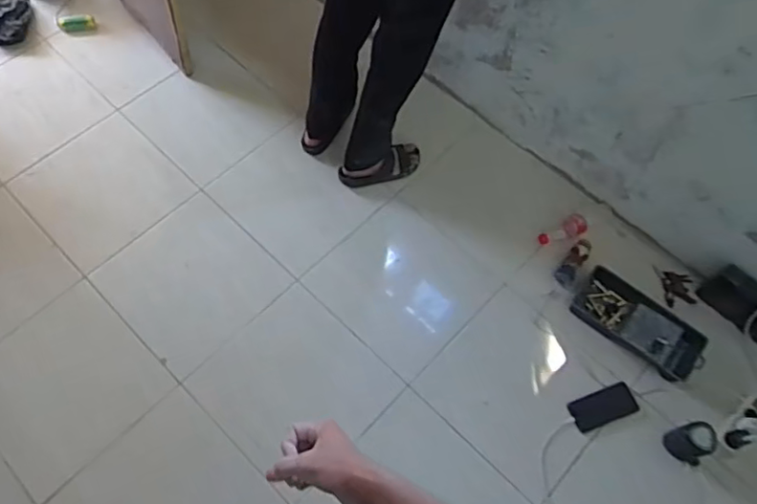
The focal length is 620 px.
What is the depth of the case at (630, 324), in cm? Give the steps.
Edge pixels: (580, 285), (697, 366)
Physical size across the line of sight ≈ 36.4 cm
Apparent size = √((697 − 580)² + (366 − 285)²) = 142 px
Distance = focal length × physical size / apparent size = 620 × 36.4 / 142 = 158.9 cm
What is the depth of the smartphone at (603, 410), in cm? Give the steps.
Edge pixels: (574, 422), (634, 397)
Physical size across the line of sight ≈ 16.0 cm
Apparent size = √((634 − 574)² + (422 − 397)²) = 65 px
Distance = focal length × physical size / apparent size = 620 × 16.0 / 65 = 152.6 cm
